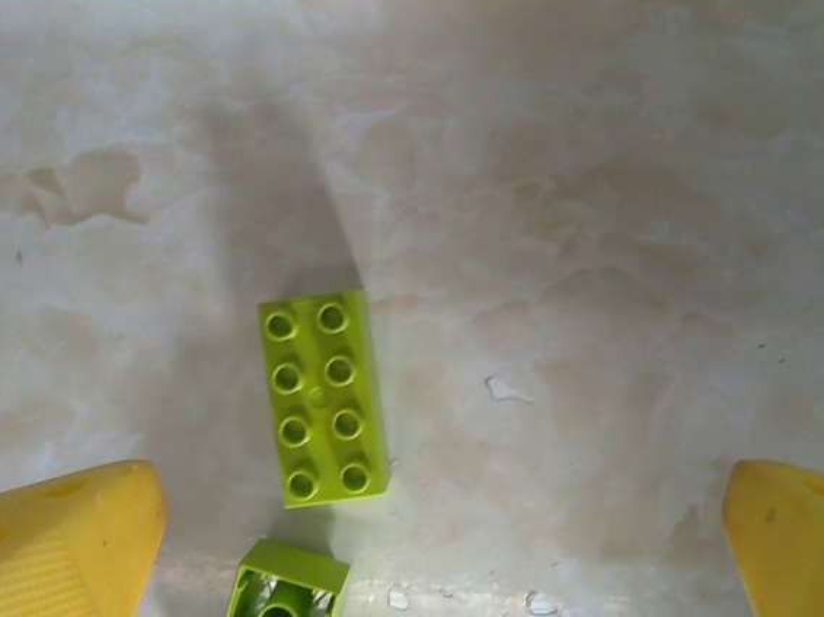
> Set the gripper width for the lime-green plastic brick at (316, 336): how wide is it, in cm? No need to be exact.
Just about 3 cm.
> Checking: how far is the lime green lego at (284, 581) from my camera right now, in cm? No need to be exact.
The depth is 18 cm.
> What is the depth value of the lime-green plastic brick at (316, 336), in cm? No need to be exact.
Maybe 17 cm.
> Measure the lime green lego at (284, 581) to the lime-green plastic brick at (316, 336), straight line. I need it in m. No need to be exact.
My estimate is 0.08 m.
